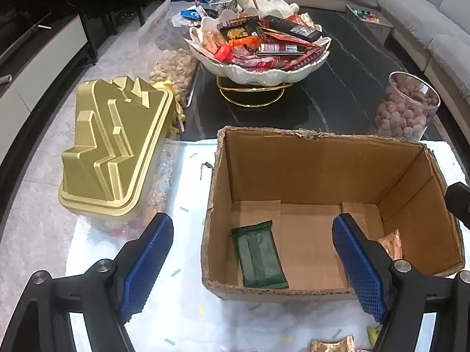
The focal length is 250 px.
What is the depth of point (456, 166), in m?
0.392
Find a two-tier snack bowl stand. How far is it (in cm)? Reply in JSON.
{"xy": [260, 50], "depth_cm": 41.3}
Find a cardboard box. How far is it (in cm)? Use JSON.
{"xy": [320, 175], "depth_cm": 28.8}
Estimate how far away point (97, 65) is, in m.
1.360
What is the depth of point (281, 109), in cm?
48.4
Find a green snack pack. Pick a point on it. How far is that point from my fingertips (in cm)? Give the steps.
Where the fingertips would meet: at (252, 215), depth ≈ 13.1 cm
Green snack pack: at (258, 254), depth ≈ 28.4 cm
Ahead = object depth - fingertip depth = 28.4 - 13.1 = 15.3 cm
Right of the fingertips ≈ 0.8 cm
Down from the fingertips ≈ 9.1 cm
Total distance = √(ahead² + right² + down²) = √(15.3² + 0.8² + 9.1²) = 17.8 cm
